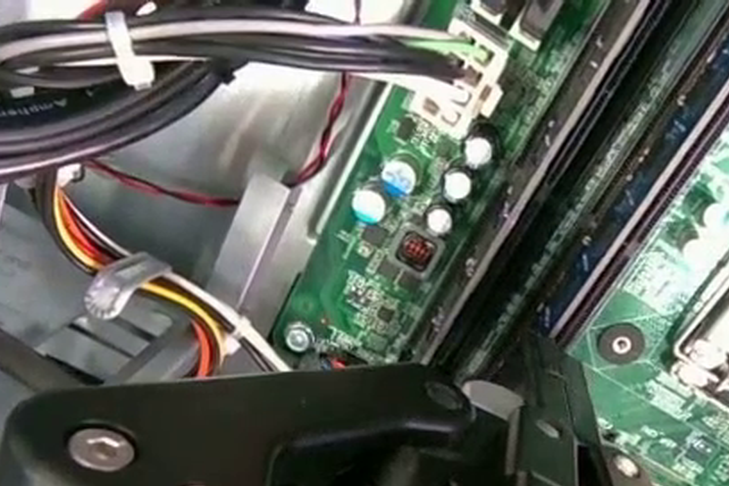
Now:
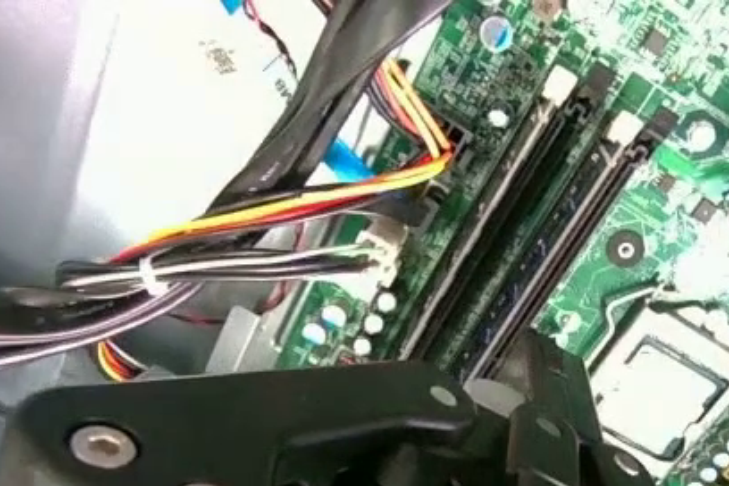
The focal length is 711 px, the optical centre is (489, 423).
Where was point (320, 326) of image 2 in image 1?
[378, 193]
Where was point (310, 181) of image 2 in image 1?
out of view
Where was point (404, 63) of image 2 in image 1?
out of view
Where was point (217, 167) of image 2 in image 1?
out of view
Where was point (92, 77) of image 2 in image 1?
out of view
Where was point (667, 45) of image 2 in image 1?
out of view
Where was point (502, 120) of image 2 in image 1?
out of view
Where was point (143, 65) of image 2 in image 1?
out of view
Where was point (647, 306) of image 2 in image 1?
out of view
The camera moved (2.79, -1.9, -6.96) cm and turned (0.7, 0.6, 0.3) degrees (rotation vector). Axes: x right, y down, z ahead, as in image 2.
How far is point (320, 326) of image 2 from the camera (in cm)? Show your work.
Match in image 1: (378, 193)
Lens distortion: small
With the camera's turn undone = (378, 193) rotated by (-0.7, -0.6, -0.3) degrees = (370, 203)
Shift in y = 203 - 326 = -123 px
Pixels from centre = 203 - 423 = -220 px
Depth = (focal length * move down - pixels from centre * move ahead) / shift = (711 * (-1.9) - (-220) * (-6.96)) / (-123) = (-1350.9 - 1531.2) / (-123) = -2882.1 / (-123) = 23.4 cm
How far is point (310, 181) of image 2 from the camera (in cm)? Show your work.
Match in image 1: out of view, so can't triangulate
Depth by eye: about 18.0 cm
